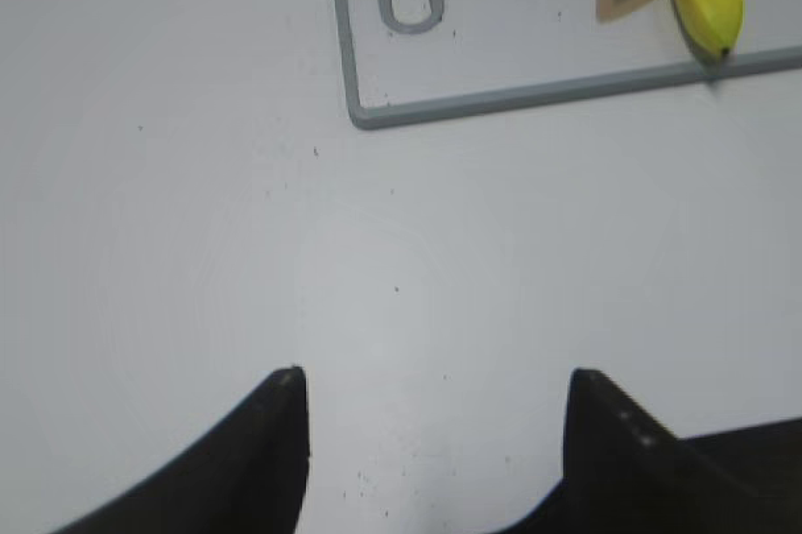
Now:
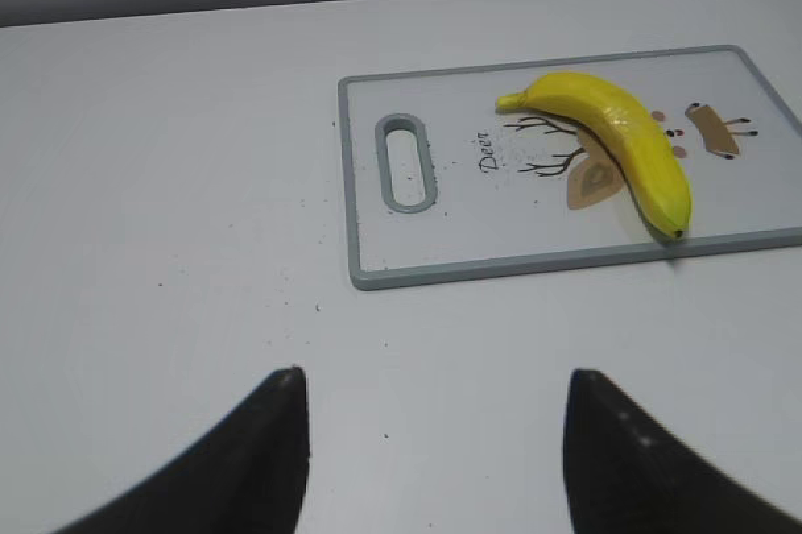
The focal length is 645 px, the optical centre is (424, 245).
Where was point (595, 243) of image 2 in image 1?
[626, 64]
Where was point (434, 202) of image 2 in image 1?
[441, 18]
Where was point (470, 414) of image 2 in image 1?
[483, 265]
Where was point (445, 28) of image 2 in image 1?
out of view
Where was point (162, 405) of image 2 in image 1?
[161, 262]
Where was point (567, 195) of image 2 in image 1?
[597, 4]
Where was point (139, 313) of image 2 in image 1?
[121, 161]
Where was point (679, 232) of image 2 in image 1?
[726, 50]
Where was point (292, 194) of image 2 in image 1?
[275, 12]
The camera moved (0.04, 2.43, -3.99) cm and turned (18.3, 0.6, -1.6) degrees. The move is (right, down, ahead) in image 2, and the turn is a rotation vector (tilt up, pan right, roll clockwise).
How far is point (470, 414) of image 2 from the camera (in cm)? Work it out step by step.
In image 1: (483, 265)
Lens distortion: small
Without the rotation = (483, 265) rotated by (-18.3, -0.6, 1.6) degrees = (476, 482)
Shift in y = 482 - 414 = 68 px
Pixels from centre = 482 - 245 = 237 px
Depth = (focal length * move down - pixels from centre * move ahead) / shift = (645 * 2.43 - 237 * (-3.99)) / 68 = (1567.35 - (-945.63)) / 68 = 2512.98 / 68 = 37.0 cm
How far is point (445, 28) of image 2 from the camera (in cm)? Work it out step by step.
In image 1: out of view, so can't triangulate
Depth by eye: about 62.3 cm
